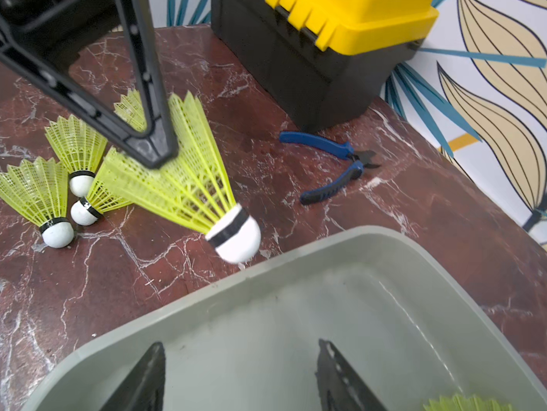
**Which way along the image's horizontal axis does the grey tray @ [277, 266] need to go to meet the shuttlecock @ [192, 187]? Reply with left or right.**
Left

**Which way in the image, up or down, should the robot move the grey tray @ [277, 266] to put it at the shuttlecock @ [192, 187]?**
Up

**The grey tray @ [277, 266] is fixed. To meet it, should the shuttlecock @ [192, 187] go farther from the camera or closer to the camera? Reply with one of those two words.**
Farther

